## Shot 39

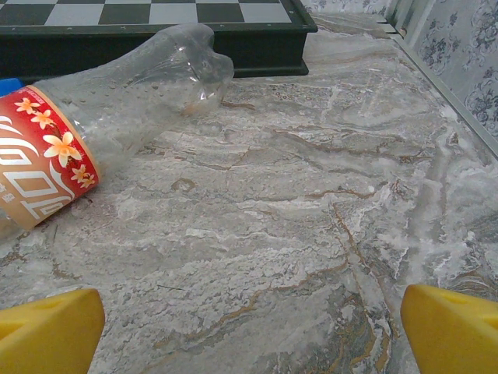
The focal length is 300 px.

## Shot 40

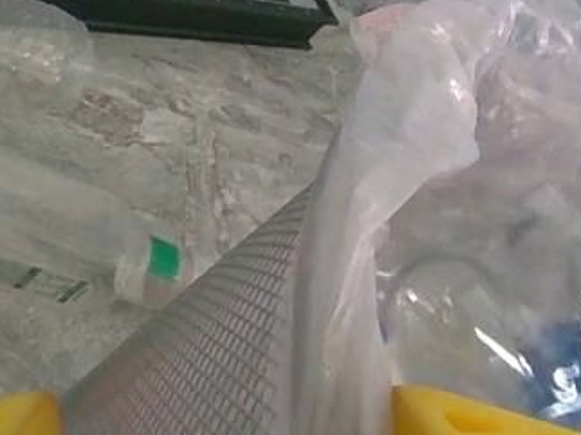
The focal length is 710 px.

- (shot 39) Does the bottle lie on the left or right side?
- left
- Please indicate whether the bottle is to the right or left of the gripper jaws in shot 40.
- left
